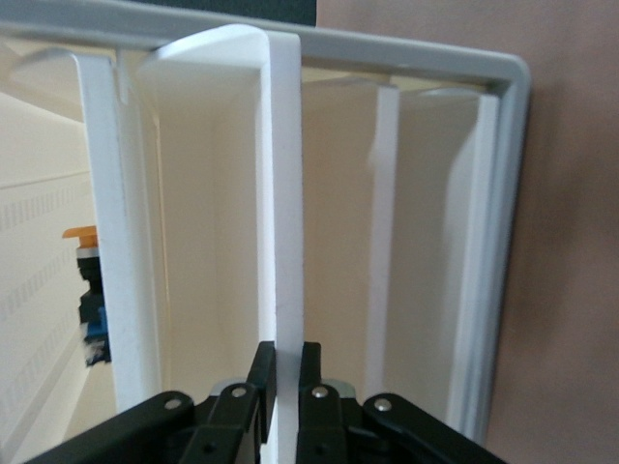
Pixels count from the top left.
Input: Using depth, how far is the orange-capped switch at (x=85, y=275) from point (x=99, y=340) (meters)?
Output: Approx. 0.04 metres.
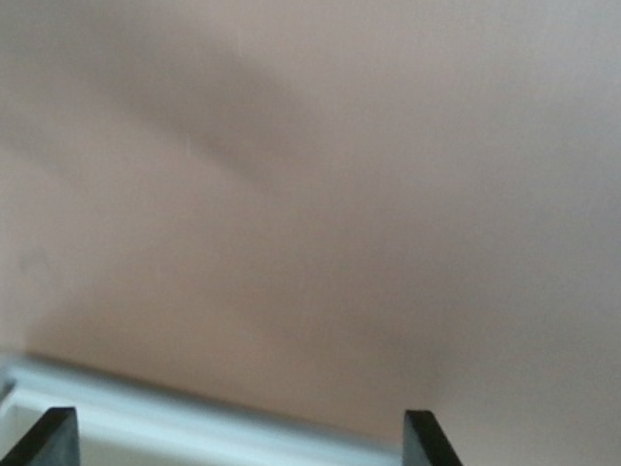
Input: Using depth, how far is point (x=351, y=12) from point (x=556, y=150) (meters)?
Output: Approx. 0.11 metres.
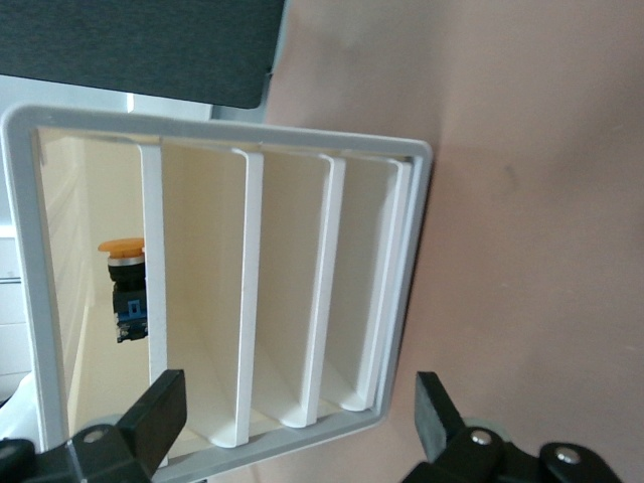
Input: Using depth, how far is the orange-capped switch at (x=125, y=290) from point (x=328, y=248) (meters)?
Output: Approx. 0.16 metres.
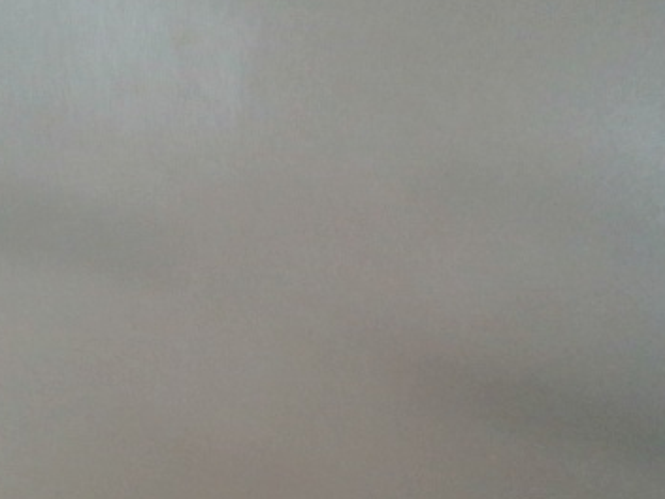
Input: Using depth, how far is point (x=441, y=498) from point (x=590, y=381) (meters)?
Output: Approx. 0.11 metres.
